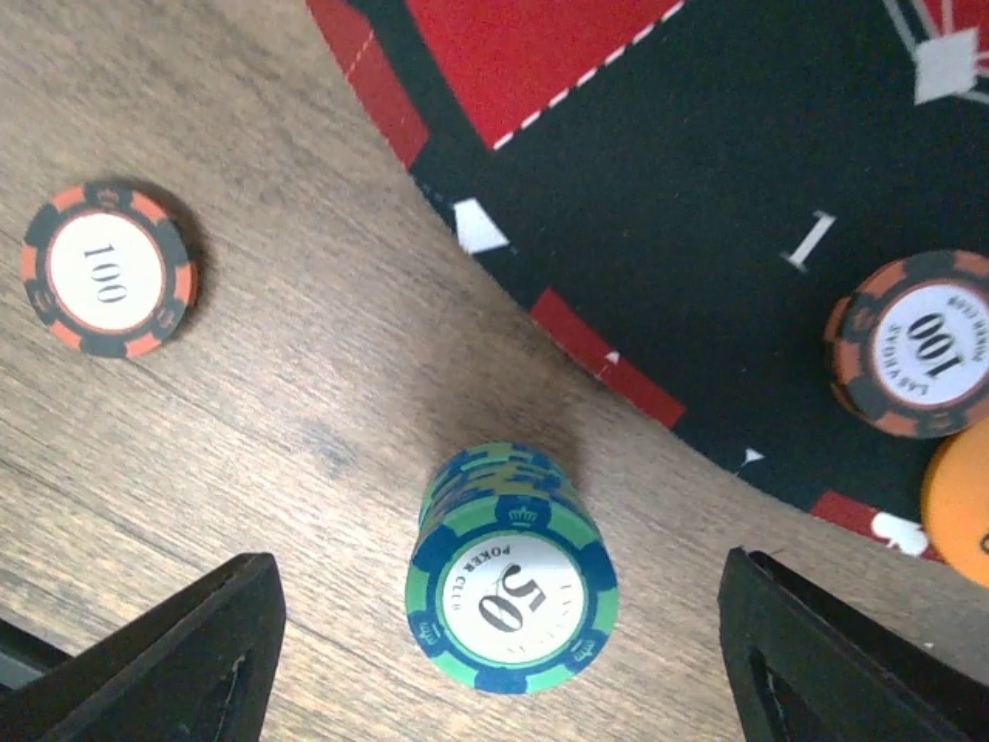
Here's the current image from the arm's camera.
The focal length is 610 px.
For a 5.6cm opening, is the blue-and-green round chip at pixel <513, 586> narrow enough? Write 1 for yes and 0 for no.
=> 1
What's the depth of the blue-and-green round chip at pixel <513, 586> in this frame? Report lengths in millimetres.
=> 110
